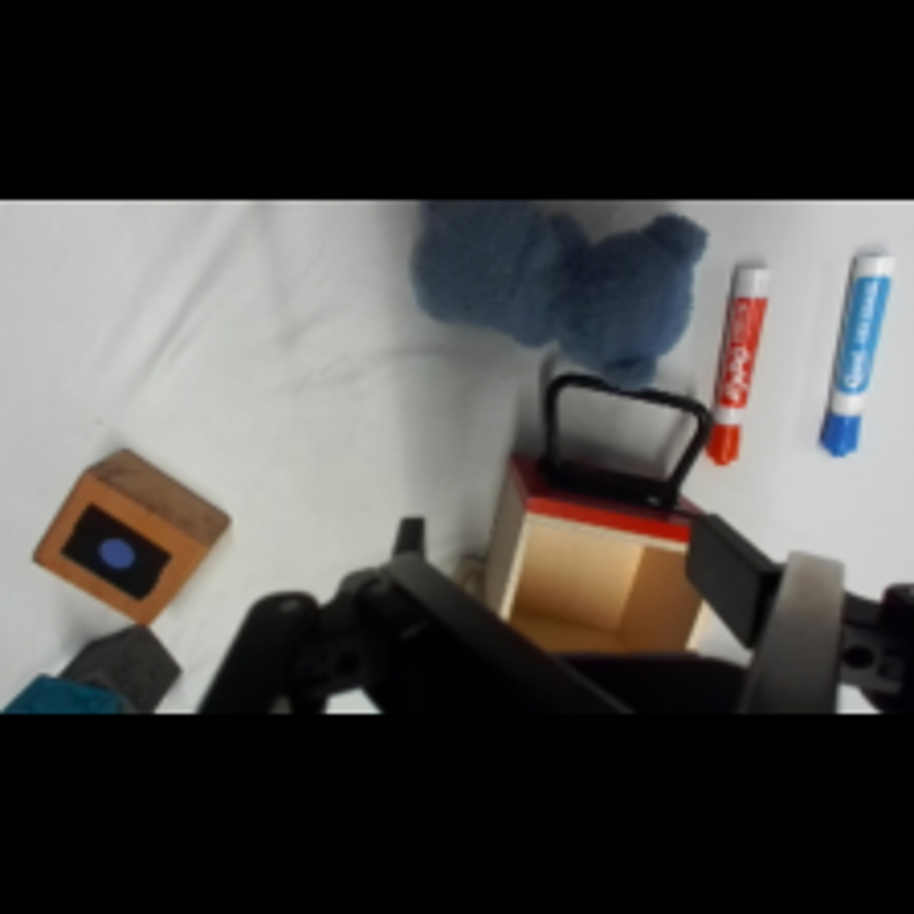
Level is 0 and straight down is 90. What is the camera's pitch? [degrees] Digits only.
70
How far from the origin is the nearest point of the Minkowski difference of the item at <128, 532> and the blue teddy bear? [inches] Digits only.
8.1
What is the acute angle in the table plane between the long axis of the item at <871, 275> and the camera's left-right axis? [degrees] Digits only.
86
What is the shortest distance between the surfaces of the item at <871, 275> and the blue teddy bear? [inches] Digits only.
4.5
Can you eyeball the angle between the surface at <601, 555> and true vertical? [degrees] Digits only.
85
